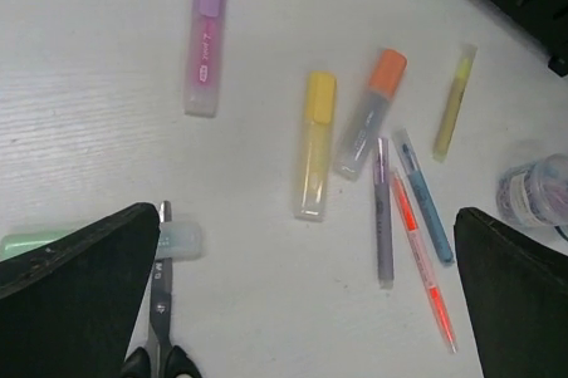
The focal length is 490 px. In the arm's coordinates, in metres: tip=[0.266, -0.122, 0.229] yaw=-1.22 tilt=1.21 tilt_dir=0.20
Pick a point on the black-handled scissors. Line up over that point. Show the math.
Black-handled scissors: at (155, 364)
Spot straight below the gripper: (202, 265)
Error right in the picture ≈ -0.027 m
Error up in the picture ≈ -0.064 m
Picture right, in the arm's axes = (cos(yaw), sin(yaw)) = (cos(-1.22), sin(-1.22)) = (0.344, -0.939)
Picture up, in the arm's axes = (-sin(yaw), cos(yaw)) = (0.939, 0.344)
Move = error right × picture right + error up × picture up = -0.027 × (0.344, -0.939) + (-0.064) × (0.939, 0.344) = (-0.069, 0.003) m
Goal = tip + move = (0.266, -0.122) + (-0.069, 0.003) = (0.197, -0.119) m
Distance to move = √((-0.069)² + 0.003²) = 0.069 m
Already lined up (within 0.02 m)? 0.069 ≥ 0.02, so no
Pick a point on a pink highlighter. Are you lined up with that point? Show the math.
Pink highlighter: at (202, 82)
Spot straight below the gripper: (202, 265)
Error right in the picture ≈ -0.012 m
Error up in the picture ≈ 0.130 m
Picture right, in the arm's axes = (cos(yaw), sin(yaw)) = (cos(-1.22), sin(-1.22)) = (0.344, -0.939)
Picture up, in the arm's axes = (-sin(yaw), cos(yaw)) = (0.939, 0.344)
Move = error right × picture right + error up × picture up = -0.012 × (0.344, -0.939) + 0.130 × (0.939, 0.344) = (0.118, 0.056) m
Goal = tip + move = (0.266, -0.122) + (0.118, 0.056) = (0.384, -0.066) m
Distance to move = √(0.118² + 0.056²) = 0.131 m
Lined up (within 0.02 m)? 0.131 ≥ 0.02, so no
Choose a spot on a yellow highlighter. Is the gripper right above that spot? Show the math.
Yellow highlighter: at (319, 107)
Spot straight below the gripper: (202, 265)
Error right in the picture ≈ 0.078 m
Error up in the picture ≈ 0.122 m
Picture right, in the arm's axes = (cos(yaw), sin(yaw)) = (cos(-1.22), sin(-1.22)) = (0.344, -0.939)
Picture up, in the arm's axes = (-sin(yaw), cos(yaw)) = (0.939, 0.344)
Move = error right × picture right + error up × picture up = 0.078 × (0.344, -0.939) + 0.122 × (0.939, 0.344) = (0.141, -0.031) m
Goal = tip + move = (0.266, -0.122) + (0.141, -0.031) = (0.407, -0.153) m
Distance to move = √(0.141² + (-0.031)²) = 0.144 m
Lined up (within 0.02 m)? 0.144 ≥ 0.02, so no
